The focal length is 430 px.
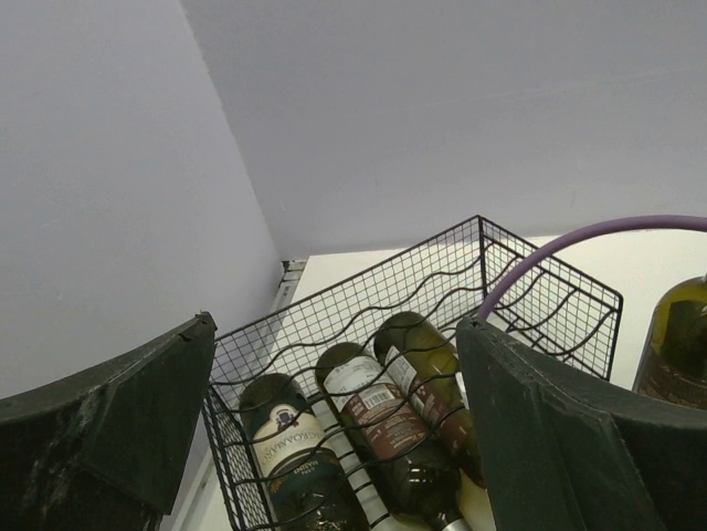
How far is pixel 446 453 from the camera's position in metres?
0.387

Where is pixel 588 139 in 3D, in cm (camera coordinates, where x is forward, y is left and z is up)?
(61.7, -33.4, 18.8)

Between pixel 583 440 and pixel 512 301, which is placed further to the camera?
pixel 512 301

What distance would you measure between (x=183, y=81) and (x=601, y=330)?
0.629 meters

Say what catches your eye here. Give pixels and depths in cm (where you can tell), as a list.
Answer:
- rack (365, 299): 67.6 cm
- purple cable (574, 238)
- dark red label (429, 406): 41.6 cm

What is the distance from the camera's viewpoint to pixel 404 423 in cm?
39.7

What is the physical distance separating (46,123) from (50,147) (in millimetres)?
21

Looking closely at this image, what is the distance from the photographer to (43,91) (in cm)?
37.2

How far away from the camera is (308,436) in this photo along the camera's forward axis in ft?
1.360

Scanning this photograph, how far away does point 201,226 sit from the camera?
0.591 m

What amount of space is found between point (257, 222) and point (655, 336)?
1.992ft

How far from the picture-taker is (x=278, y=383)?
0.482 metres

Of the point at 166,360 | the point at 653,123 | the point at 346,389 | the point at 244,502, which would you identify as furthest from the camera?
the point at 653,123

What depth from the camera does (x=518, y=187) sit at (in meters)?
0.679

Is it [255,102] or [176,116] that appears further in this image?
[255,102]

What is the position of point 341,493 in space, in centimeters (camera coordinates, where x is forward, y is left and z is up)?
(37.3, 1.3, -19.3)

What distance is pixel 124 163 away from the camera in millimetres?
459

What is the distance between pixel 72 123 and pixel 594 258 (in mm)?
683
